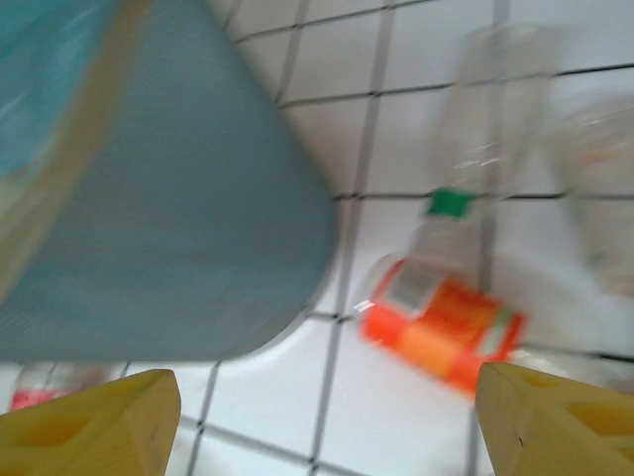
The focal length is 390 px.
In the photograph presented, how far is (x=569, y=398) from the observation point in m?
0.070

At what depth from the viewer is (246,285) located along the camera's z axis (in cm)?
21.8

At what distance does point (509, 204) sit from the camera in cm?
27.1

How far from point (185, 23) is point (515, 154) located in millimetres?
238

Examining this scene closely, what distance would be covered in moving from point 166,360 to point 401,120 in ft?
0.836

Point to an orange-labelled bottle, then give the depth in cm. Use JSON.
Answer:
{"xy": [441, 321], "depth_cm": 20.8}

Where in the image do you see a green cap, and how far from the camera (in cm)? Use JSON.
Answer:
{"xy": [451, 203], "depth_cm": 24.4}

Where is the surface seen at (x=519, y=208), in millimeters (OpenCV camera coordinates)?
(140, -23, 268)

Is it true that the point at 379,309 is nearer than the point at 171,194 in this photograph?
No

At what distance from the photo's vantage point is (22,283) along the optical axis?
107mm

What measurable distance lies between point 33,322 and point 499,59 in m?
0.348

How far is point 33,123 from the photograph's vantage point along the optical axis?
0.096 meters

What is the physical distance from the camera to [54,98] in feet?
0.324

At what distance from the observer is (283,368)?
0.976ft

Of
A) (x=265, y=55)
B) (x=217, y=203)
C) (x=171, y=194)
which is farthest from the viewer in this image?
(x=265, y=55)

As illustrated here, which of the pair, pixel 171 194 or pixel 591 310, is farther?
pixel 591 310

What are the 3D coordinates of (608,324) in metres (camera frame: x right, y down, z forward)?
(0.171, 0.048, 0.227)

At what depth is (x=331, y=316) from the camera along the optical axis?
296mm

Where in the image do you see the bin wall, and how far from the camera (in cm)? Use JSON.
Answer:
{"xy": [169, 198], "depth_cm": 14.8}

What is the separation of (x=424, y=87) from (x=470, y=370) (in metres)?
0.237
